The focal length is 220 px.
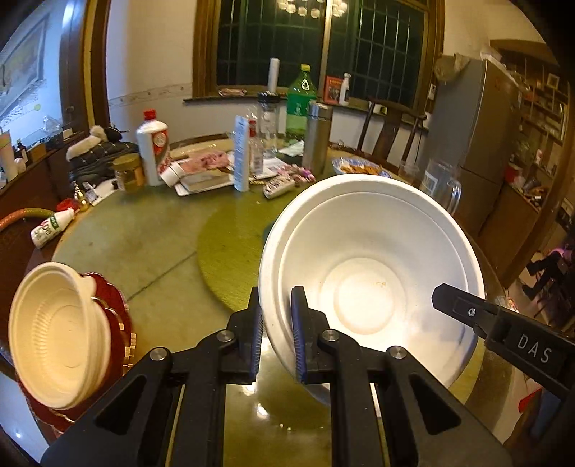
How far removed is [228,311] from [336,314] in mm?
179

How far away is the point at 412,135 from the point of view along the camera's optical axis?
1.05 metres

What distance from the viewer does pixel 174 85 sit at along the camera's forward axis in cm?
125.3

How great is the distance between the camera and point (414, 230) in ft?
0.50

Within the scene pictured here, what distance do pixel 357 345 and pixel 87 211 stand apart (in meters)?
0.66

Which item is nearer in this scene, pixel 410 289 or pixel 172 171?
pixel 410 289

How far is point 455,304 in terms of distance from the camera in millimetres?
104

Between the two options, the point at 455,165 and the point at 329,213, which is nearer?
the point at 329,213

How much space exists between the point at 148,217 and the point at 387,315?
460 mm

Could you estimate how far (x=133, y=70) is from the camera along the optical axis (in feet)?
3.61

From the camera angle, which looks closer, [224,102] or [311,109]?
[311,109]

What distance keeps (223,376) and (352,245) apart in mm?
135

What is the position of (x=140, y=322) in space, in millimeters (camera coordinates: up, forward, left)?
(-120, 249, 190)

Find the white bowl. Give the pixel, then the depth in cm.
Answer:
[370,273], 16.2 cm

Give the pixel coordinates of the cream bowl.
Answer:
(59, 334)

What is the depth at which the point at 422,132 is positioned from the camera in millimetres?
1399

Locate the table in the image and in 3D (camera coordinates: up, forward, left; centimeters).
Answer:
(144, 244), at (-1.7, 35.9, 24.6)

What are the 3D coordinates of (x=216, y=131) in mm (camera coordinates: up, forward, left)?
(799, 1524, 463)

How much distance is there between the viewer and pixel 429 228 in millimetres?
143

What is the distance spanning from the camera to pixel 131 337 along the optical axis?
159 millimetres
